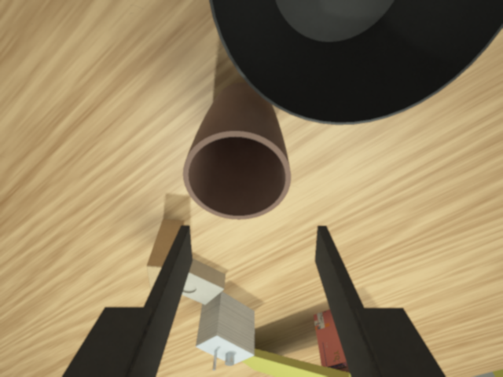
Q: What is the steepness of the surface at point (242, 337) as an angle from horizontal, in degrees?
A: 90
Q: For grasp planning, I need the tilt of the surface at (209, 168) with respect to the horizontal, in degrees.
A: 87
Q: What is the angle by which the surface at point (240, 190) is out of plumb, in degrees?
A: 3
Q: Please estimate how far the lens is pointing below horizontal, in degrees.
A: 53
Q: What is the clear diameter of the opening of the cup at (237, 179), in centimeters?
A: 6.5
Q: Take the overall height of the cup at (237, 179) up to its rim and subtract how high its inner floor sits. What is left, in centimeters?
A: 10.3
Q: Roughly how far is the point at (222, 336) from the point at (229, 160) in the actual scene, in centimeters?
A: 25.7
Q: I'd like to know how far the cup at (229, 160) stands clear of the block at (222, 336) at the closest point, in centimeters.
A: 24.3
